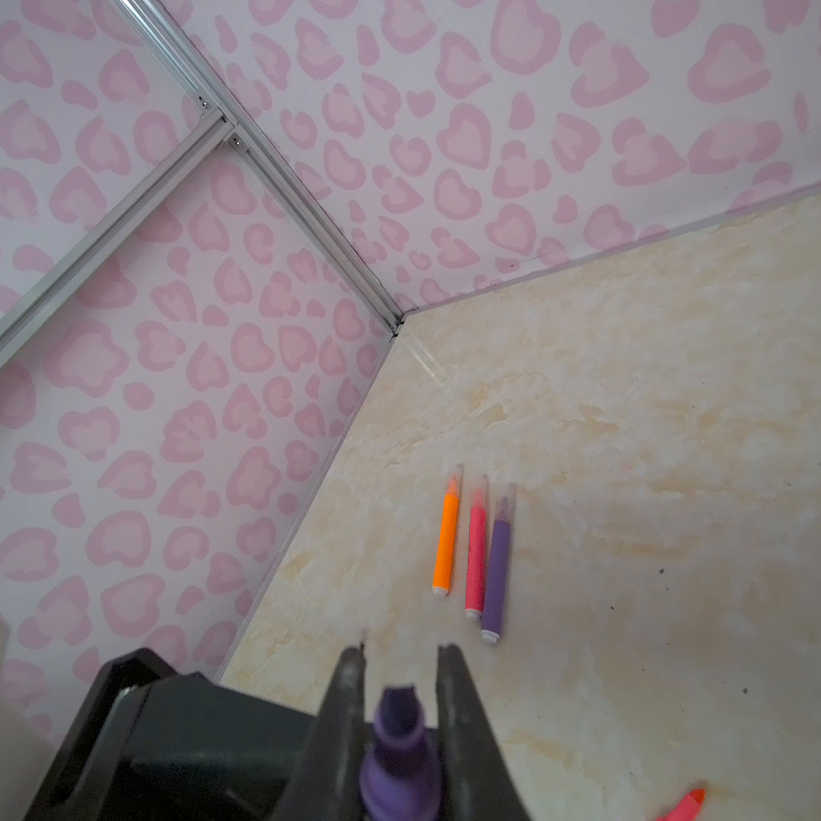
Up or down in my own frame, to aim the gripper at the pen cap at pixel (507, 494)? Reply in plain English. For pointing at the pen cap at pixel (507, 494), the required vertical shift in the end effector's frame is down.
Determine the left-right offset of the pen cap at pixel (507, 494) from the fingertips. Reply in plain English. Compared with the fingertips, the pen cap at pixel (507, 494) sits off to the side by 11.2 centimeters to the right.
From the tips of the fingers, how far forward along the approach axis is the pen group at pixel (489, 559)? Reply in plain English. Counting only the direction the gripper points, the pen group at pixel (489, 559) is ahead of the jaw tips by 24.9 centimeters.
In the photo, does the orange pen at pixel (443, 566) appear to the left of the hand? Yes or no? no
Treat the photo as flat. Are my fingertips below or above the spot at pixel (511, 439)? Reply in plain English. The fingertips appear below the spot at pixel (511, 439) in the photo.
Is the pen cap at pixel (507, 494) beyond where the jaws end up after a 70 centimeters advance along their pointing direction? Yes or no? no
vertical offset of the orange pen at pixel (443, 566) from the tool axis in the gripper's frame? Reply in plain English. The up/down offset of the orange pen at pixel (443, 566) from the tool axis, in gripper coordinates, is 23.0 centimeters down.
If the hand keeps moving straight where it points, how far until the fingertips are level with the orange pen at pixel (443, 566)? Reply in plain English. Along where the gripper points, the separation between its tips and the orange pen at pixel (443, 566) is 26.5 centimeters.
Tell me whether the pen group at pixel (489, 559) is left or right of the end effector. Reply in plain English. Relative to the end effector, the pen group at pixel (489, 559) falls on the right.
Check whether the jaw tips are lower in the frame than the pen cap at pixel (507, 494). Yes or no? Yes.
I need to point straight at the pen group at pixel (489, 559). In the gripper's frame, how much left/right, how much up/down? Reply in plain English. The alignment correction needed for the pen group at pixel (489, 559) in the tool frame is 8.7 centimeters to the right and 20.8 centimeters down.
